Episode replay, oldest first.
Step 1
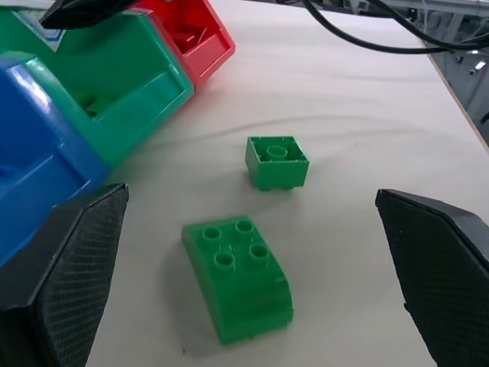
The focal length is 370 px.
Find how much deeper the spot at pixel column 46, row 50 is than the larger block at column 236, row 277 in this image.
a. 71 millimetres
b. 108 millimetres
b.
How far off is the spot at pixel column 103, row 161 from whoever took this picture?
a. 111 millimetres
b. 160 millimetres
b.
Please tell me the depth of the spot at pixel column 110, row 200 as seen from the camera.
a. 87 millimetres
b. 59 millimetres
a.
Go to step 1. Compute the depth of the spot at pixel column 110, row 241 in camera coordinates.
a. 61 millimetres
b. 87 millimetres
b.
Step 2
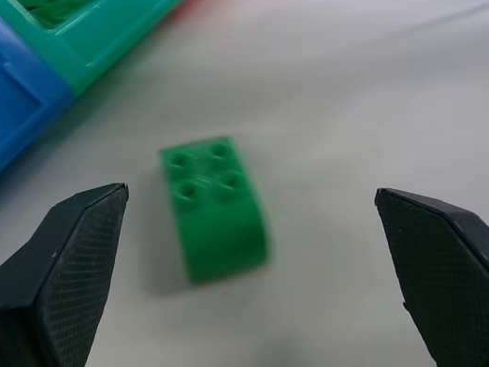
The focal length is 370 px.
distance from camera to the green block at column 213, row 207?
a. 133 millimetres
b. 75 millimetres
a.
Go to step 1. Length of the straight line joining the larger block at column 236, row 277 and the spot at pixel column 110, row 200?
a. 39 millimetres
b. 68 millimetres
b.
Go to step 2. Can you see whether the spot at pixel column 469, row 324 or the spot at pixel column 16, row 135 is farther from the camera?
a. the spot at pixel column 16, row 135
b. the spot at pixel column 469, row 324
a.
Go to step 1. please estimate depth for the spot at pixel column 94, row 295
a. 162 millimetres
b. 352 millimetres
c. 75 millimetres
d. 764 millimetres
c.
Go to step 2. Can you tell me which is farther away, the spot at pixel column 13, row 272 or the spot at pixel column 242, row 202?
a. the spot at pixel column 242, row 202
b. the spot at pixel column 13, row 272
a.
